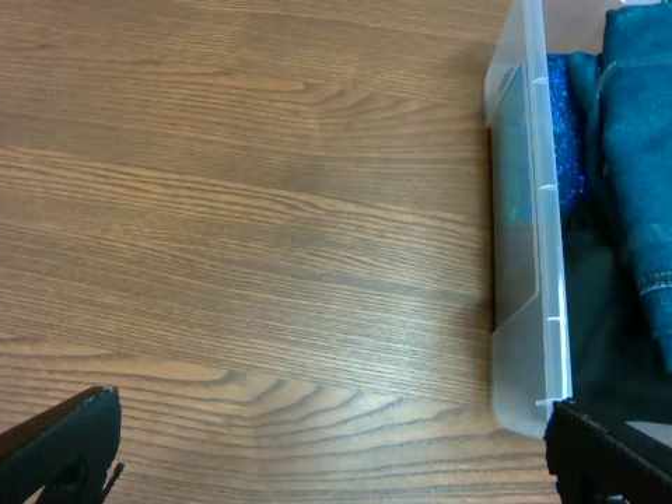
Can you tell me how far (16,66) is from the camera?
0.444m

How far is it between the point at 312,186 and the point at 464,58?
0.221 meters

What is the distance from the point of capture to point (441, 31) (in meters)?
0.486

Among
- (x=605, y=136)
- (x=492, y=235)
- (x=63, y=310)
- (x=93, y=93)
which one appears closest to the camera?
(x=605, y=136)

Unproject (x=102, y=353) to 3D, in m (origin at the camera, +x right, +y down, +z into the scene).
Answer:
(-0.181, 0.079, 0.351)

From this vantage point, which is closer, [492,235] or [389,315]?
[389,315]

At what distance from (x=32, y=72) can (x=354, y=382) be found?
426 mm

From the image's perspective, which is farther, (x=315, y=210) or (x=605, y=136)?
(x=315, y=210)

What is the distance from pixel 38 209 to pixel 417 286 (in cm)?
33.3

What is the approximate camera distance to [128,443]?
1.083ft

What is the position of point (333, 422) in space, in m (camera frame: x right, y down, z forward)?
(-0.001, 0.128, 0.342)

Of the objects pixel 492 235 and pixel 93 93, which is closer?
pixel 492 235

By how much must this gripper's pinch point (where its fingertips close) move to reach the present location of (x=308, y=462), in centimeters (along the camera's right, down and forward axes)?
(-1.9, 12.0, 23.6)

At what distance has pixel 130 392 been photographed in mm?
343

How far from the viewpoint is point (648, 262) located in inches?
10.71

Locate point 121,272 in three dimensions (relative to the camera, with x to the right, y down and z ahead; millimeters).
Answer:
(-177, 17, 375)

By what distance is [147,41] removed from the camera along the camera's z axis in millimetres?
462

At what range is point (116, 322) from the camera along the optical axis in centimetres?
36.0

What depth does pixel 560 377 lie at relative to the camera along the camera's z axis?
230 millimetres

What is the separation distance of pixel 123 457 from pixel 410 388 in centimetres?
21.8

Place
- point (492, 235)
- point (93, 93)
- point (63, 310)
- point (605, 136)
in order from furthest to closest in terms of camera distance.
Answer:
point (93, 93) → point (492, 235) → point (63, 310) → point (605, 136)

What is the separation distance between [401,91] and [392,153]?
2.89 inches

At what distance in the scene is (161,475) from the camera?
0.324m

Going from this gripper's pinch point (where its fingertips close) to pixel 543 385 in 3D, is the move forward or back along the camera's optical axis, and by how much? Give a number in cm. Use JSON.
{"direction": "forward", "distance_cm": 14.2}

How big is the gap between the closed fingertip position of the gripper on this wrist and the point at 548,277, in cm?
19.6

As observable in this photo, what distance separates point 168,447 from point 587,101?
42.1 centimetres

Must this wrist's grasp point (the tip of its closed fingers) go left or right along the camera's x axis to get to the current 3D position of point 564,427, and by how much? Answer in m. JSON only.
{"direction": "right", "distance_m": 0.046}
